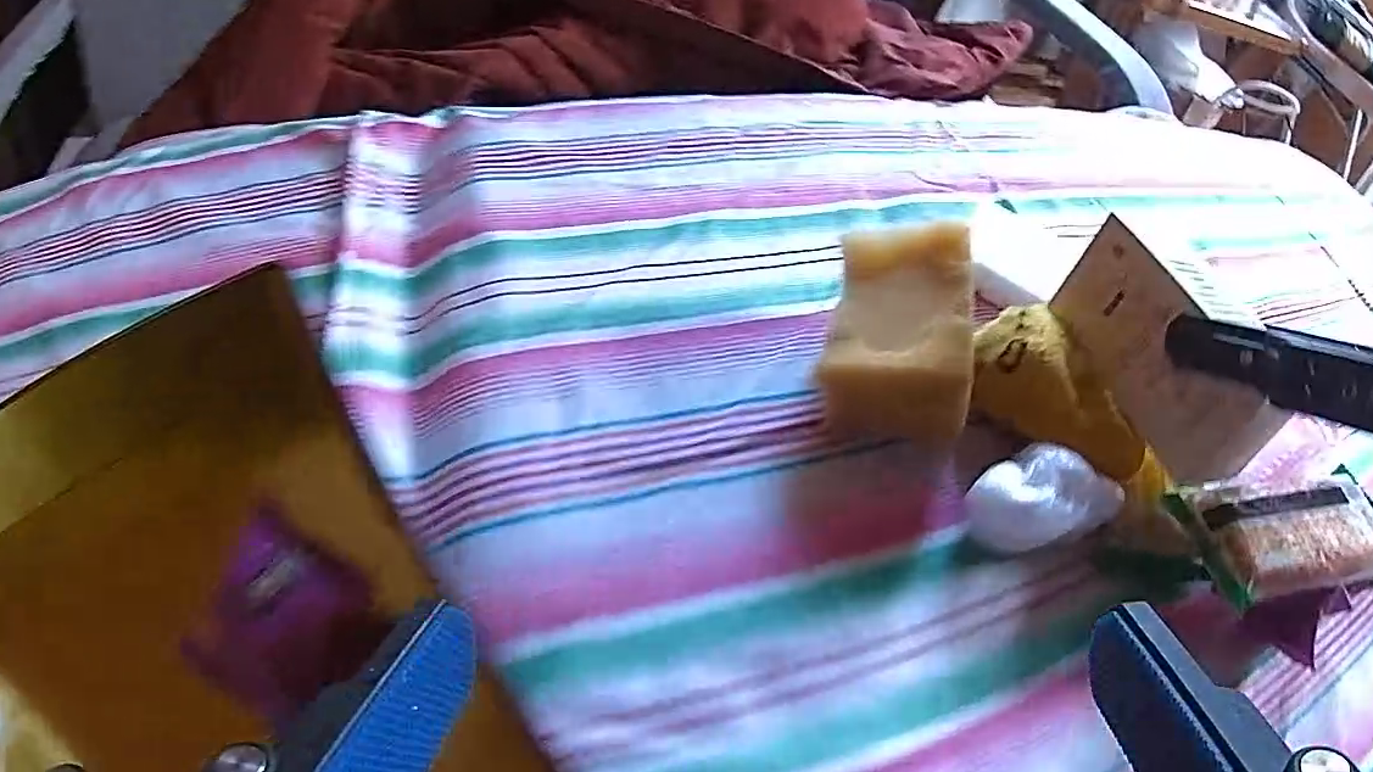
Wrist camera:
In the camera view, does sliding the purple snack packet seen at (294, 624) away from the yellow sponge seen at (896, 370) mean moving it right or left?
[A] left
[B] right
A
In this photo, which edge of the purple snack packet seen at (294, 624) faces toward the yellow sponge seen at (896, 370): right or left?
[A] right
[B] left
A
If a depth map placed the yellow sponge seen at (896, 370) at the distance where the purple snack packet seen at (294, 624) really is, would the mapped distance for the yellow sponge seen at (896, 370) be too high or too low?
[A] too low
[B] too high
A
